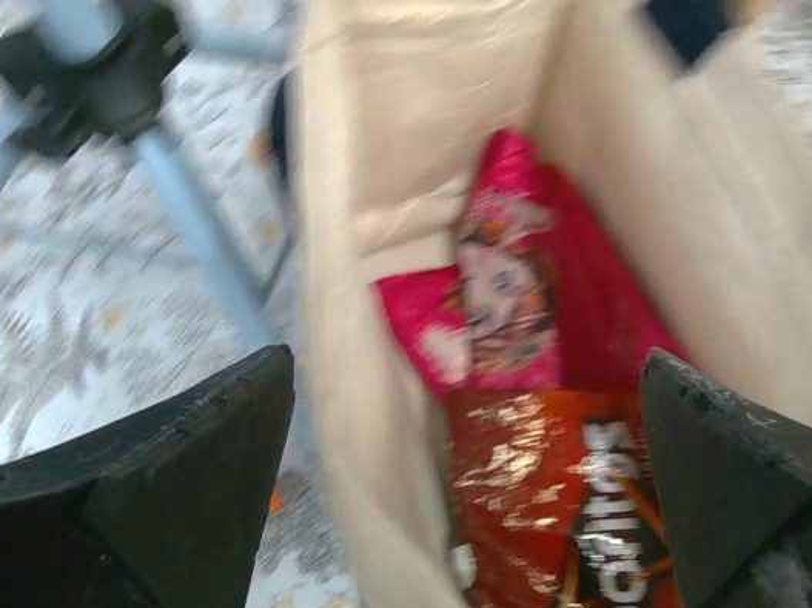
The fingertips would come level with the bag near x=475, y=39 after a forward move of 17.8 cm.
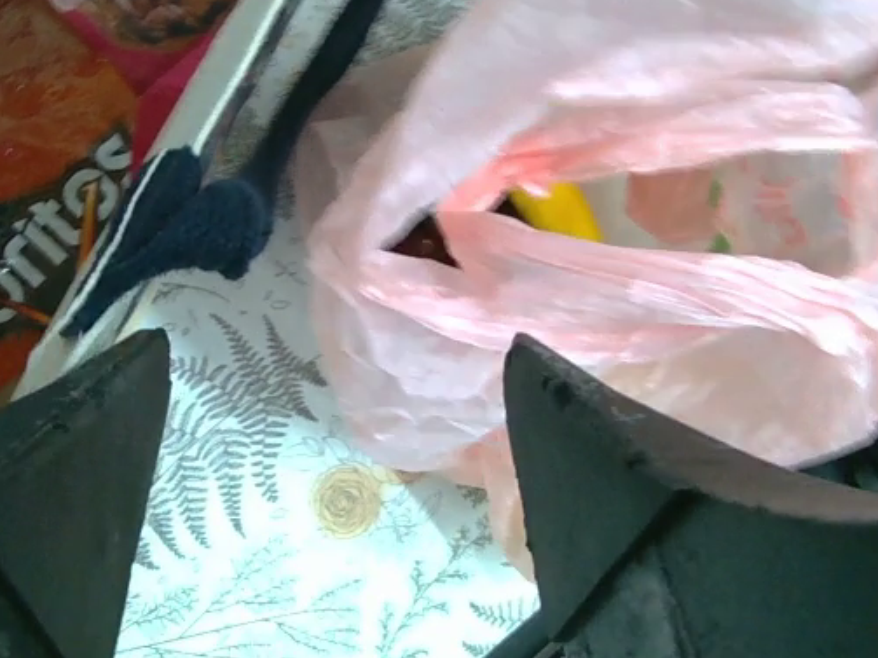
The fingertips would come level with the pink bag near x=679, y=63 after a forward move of 7.0 cm.
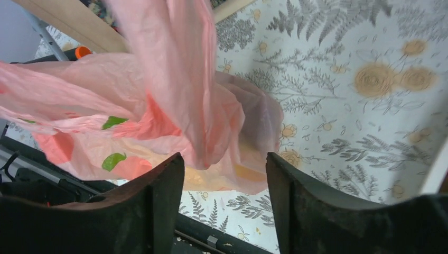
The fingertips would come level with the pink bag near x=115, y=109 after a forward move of 5.1 cm.
